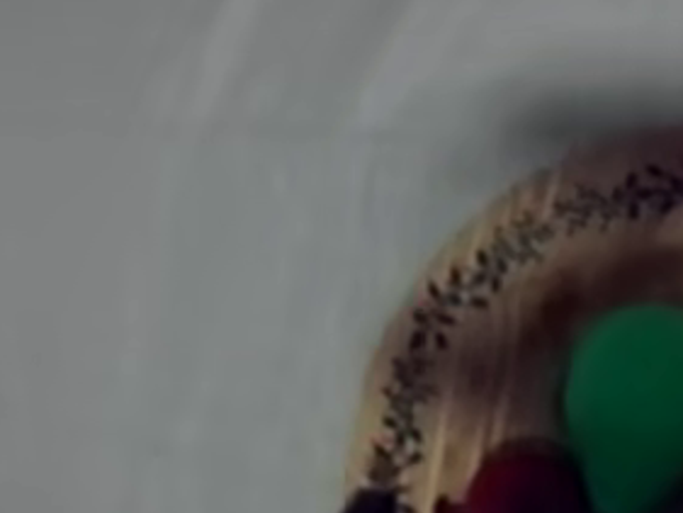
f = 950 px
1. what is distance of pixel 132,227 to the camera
Looks like 0.482 metres.
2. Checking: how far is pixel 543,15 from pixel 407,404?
I get 0.177 metres.
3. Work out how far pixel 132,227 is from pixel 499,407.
Close to 0.215 metres.
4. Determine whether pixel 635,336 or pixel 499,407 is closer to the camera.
The closer one is pixel 635,336.
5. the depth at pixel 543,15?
I'd say 0.395 metres.
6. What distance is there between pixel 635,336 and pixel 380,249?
Looks like 0.137 metres.
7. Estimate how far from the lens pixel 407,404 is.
0.394 metres from the camera.
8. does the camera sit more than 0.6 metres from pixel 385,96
No
